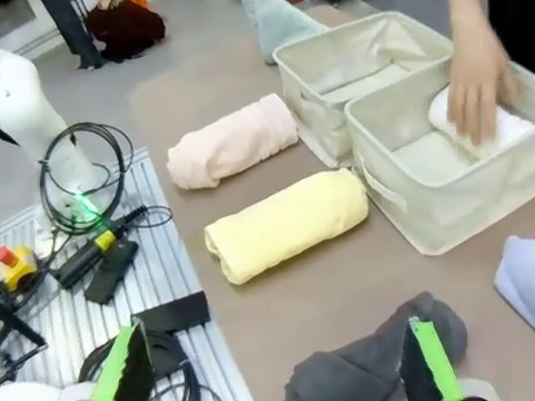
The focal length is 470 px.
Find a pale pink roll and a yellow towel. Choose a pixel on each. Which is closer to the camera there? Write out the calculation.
Pale pink roll: pixel (256, 132), depth ≈ 78.5 cm
Yellow towel: pixel (315, 210), depth ≈ 63.4 cm
Depths: 63.4 < 78.5
Closer to the camera: yellow towel
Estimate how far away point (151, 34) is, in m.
3.303
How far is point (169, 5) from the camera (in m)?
3.970
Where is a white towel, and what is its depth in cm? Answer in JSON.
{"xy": [511, 123], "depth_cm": 64.6}
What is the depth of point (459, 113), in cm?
62.8
